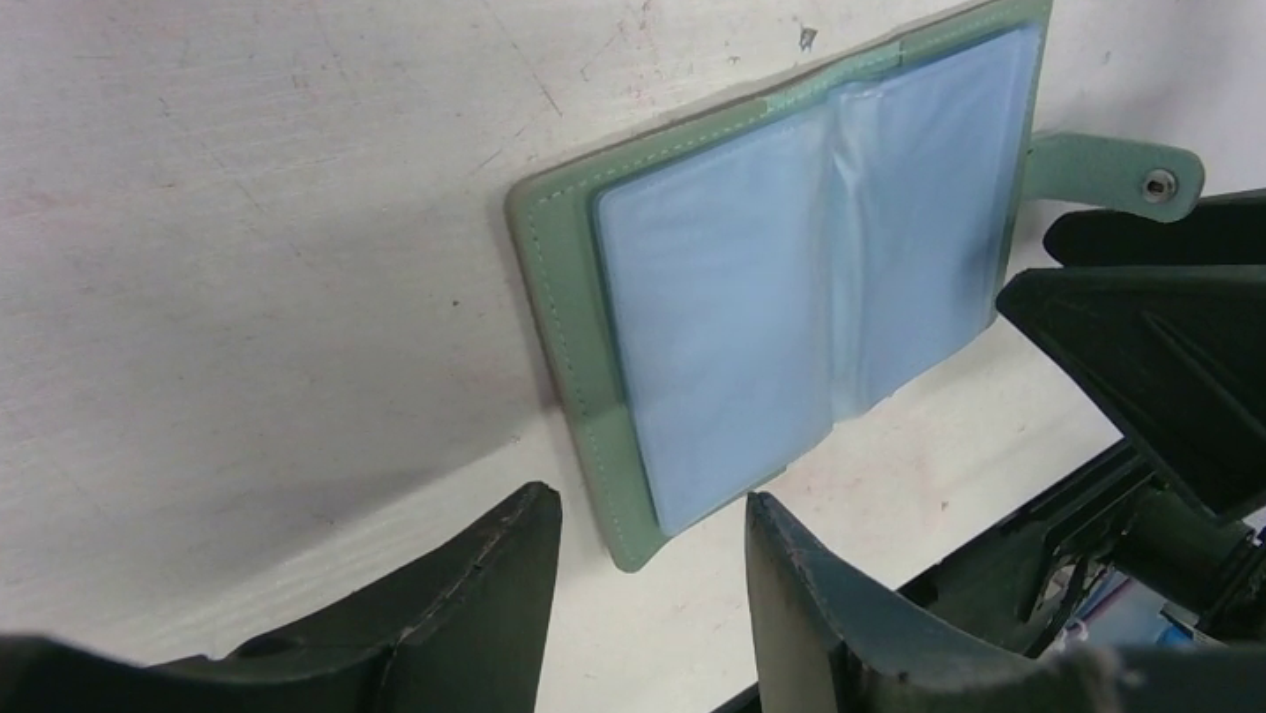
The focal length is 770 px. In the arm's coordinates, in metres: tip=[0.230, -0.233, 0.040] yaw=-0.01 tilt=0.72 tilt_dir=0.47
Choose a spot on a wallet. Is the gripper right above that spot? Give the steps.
Wallet: at (764, 249)
Spot straight below the gripper: (568, 433)
Offset right in the picture ≈ 0.055 m
Offset up in the picture ≈ 0.031 m
Picture right, in the arm's axes = (cos(yaw), sin(yaw)) = (cos(-0.01), sin(-0.01)) = (1.000, -0.010)
Picture up, in the arm's axes = (-sin(yaw), cos(yaw)) = (0.010, 1.000)
Move = offset right × picture right + offset up × picture up = 0.055 × (1.000, -0.010) + 0.031 × (0.010, 1.000) = (0.055, 0.030) m
Target = tip + move = (0.230, -0.233) + (0.055, 0.030) = (0.285, -0.203) m
Length of the move = √(0.055² + 0.030²) = 0.063 m
Lined up (within 0.02 m)? 0.063 ≥ 0.02, so no
